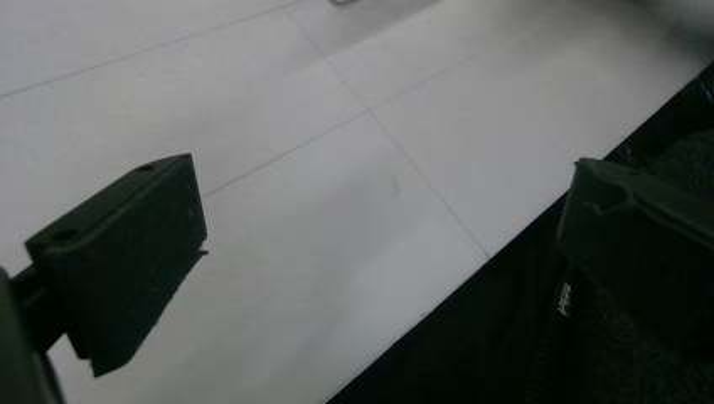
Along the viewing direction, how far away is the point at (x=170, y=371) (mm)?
~143 mm

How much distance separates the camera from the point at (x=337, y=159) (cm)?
~19.8 cm

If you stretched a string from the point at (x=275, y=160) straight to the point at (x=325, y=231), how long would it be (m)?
~0.046 m

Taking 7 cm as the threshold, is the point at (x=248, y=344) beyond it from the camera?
Yes

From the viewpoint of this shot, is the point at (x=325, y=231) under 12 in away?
Yes

